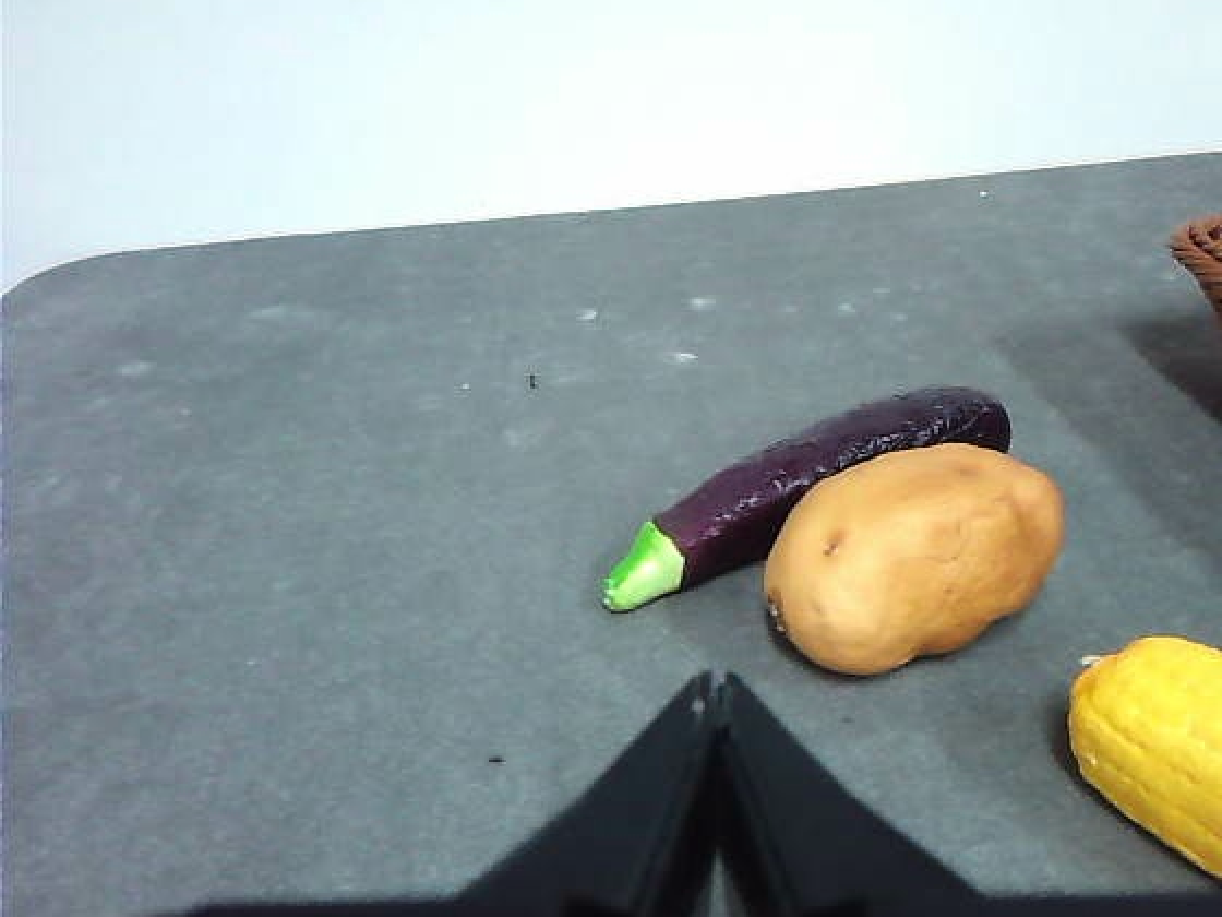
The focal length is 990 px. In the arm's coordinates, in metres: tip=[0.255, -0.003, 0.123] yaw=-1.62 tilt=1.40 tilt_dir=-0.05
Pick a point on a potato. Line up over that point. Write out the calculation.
Potato: at (913, 557)
Spot straight below the gripper: below the image
Offset right in the image ≈ 0.053 m
Offset up in the image ≈ 0.129 m
Image right, in the arm's axes = (cos(yaw), sin(yaw)) = (cos(-1.62), sin(-1.62)) = (-0.049, -0.999)
Image up, in the arm's axes = (-sin(yaw), cos(yaw)) = (0.999, -0.049)
Move = offset right × image right + offset up × image up = 0.053 × (-0.049, -0.999) + 0.129 × (0.999, -0.049) = (0.126, -0.059) m
New position = tip + move = (0.255, -0.003) + (0.126, -0.059) = (0.381, -0.062) m
Length of the move = √(0.126² + (-0.059)²) = 0.139 m
Lined up before the move (within 0.02 m)? 0.139 ≥ 0.02, so no
